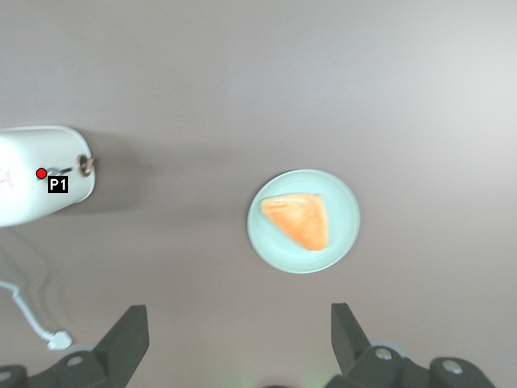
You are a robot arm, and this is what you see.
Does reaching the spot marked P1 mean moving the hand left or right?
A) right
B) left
B) left
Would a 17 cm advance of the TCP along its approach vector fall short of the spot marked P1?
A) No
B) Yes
B) Yes
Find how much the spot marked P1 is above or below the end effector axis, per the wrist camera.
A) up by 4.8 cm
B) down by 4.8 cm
A) up by 4.8 cm
